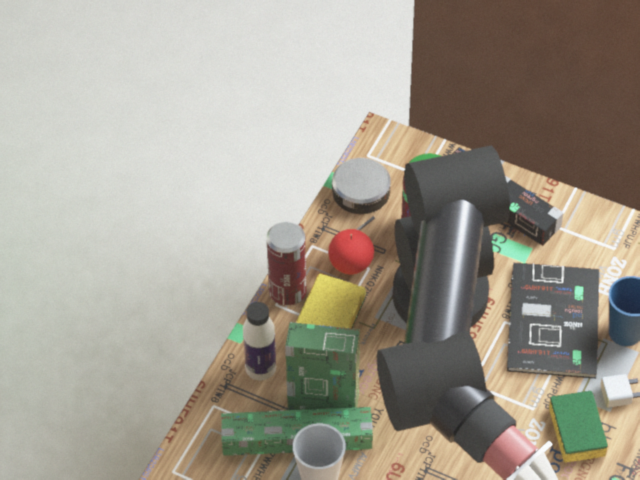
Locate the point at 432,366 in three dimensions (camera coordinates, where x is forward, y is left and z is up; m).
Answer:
(2.414, -0.135, -0.152)

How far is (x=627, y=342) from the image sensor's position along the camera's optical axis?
9.089ft

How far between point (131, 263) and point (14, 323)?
245 mm

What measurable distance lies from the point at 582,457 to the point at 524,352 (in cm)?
17.9

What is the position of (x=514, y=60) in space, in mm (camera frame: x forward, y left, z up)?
(3081, -298, 275)

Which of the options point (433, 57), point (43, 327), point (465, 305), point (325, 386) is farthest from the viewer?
point (43, 327)

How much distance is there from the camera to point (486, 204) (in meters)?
2.547

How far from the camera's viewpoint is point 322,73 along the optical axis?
4.007 metres

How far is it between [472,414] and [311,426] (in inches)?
11.26

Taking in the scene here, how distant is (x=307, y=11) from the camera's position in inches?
161.71

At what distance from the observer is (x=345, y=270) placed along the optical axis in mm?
2827

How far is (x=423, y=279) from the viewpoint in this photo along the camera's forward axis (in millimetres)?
2495

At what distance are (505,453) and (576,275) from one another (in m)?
0.513

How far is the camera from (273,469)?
105.03 inches

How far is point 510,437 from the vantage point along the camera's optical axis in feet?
7.873

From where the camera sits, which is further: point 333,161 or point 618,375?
point 333,161
